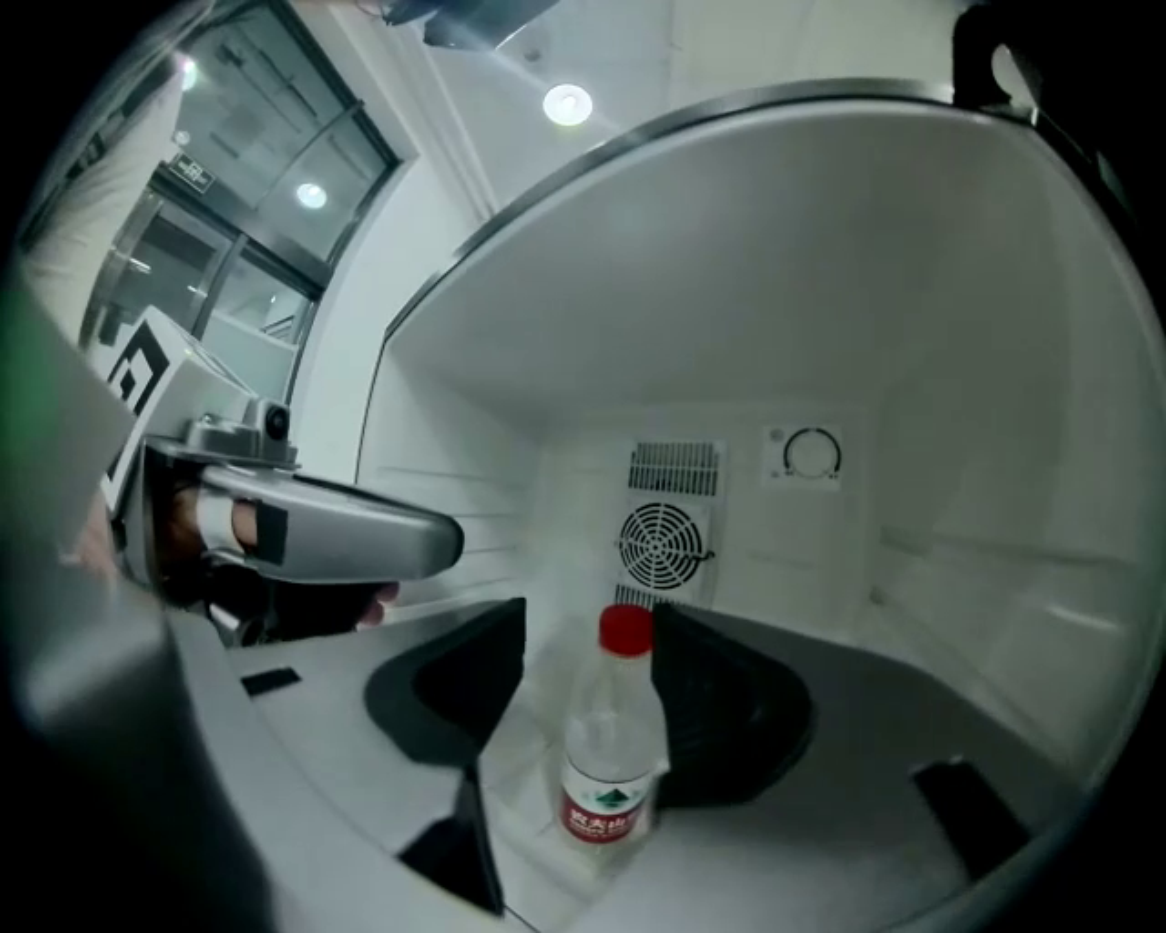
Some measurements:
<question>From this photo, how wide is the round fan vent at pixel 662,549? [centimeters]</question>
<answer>Best guess: 8.2 centimeters.</answer>
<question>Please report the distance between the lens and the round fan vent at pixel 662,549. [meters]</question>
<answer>Around 0.239 meters.</answer>
